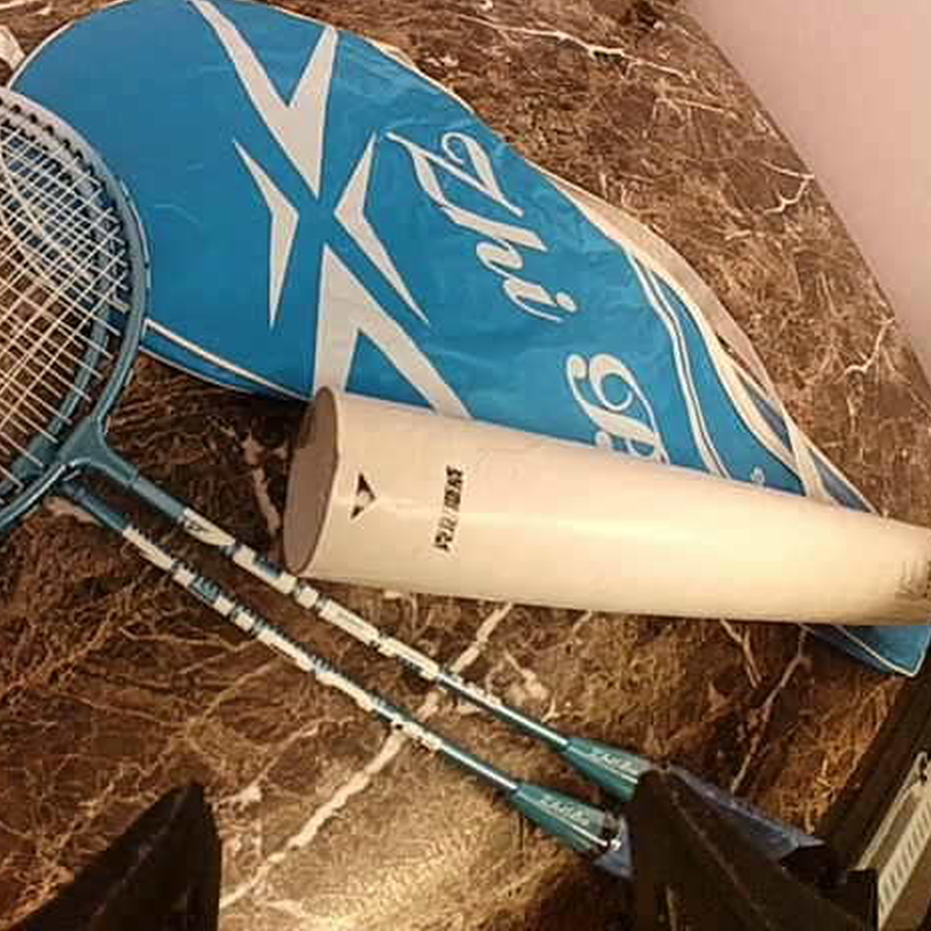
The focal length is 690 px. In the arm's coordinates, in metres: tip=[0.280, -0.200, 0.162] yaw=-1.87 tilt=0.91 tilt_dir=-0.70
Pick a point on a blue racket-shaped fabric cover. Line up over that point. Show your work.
Blue racket-shaped fabric cover: at (350, 238)
Spot straight below the gripper: (232, 759)
Offset right in the picture ≈ 0.032 m
Offset up in the picture ≈ 0.216 m
Picture right, in the arm's axes = (cos(yaw), sin(yaw)) = (cos(-1.87), sin(-1.87)) = (-0.295, -0.956)
Picture up, in the arm's axes = (-sin(yaw), cos(yaw)) = (0.956, -0.295)
Move = offset right × picture right + offset up × picture up = 0.032 × (-0.295, -0.956) + 0.216 × (0.956, -0.295) = (0.197, -0.094) m
New position = tip + move = (0.280, -0.200) + (0.197, -0.094) = (0.477, -0.294) m
Distance to move = √(0.197² + (-0.094)²) = 0.218 m
Already lined up (within 0.02 m)? 0.218 ≥ 0.02, so no
